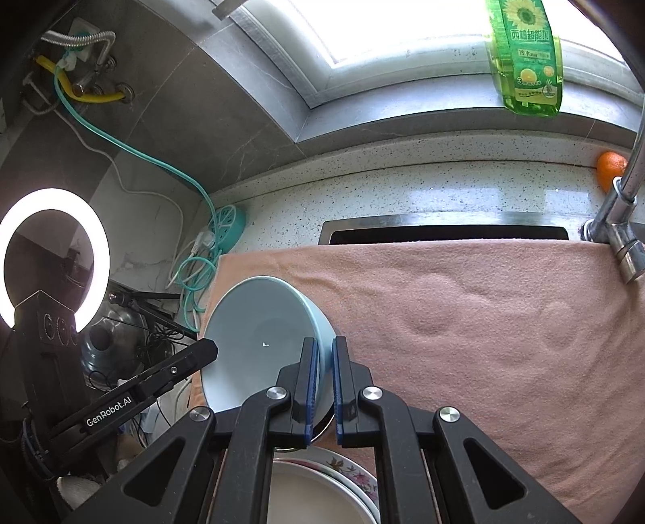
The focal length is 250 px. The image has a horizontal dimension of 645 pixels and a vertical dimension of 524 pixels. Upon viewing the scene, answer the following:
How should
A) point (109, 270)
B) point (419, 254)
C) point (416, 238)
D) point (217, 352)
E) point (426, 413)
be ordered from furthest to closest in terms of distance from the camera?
point (109, 270)
point (416, 238)
point (419, 254)
point (217, 352)
point (426, 413)

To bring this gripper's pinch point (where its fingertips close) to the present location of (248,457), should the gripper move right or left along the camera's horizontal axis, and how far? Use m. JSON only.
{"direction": "left", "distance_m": 0.020}

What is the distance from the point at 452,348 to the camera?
0.658ft

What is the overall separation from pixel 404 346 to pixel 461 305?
0.068 m

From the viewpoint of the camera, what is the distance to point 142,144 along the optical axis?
0.387 meters

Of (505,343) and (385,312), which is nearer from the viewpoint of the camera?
(505,343)

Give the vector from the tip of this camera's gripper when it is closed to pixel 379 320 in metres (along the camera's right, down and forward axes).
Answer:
(0.055, 0.005, 0.119)

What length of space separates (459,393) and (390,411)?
16.0cm

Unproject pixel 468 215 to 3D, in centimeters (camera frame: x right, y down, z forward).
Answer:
(18.1, -8.1, 26.8)

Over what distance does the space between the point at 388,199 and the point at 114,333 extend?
736mm

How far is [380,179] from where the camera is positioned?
363 millimetres

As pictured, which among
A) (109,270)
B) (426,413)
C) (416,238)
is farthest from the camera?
(109,270)

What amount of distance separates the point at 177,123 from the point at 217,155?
11.3 cm

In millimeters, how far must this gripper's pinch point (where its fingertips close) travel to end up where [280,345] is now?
49

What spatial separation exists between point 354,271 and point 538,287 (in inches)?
8.12

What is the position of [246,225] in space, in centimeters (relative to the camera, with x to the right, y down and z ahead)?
(-16.5, -11.8, 50.3)

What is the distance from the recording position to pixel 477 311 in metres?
0.199

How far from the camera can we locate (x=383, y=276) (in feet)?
0.874

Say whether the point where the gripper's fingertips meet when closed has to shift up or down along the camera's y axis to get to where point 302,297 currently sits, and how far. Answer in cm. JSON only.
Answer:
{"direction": "up", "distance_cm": 2.7}

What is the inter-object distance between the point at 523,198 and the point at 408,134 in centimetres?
18.5

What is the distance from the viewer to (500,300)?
19.2 centimetres

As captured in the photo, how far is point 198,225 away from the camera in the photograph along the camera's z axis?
56.6 centimetres

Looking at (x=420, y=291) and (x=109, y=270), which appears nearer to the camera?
(x=420, y=291)

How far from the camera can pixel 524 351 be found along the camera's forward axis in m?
0.162

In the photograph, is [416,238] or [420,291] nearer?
[420,291]

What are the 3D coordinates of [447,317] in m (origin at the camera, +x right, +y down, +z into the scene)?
(0.117, 0.035, 0.215)

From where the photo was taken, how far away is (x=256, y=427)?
6.2 cm
